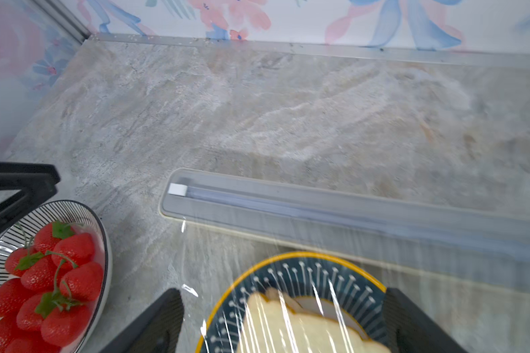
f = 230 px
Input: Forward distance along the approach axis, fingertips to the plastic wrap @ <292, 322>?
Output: That'd be 5.8cm.
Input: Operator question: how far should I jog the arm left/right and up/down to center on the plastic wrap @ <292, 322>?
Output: 0.4cm to the right and 10.8cm down in the gripper's frame.
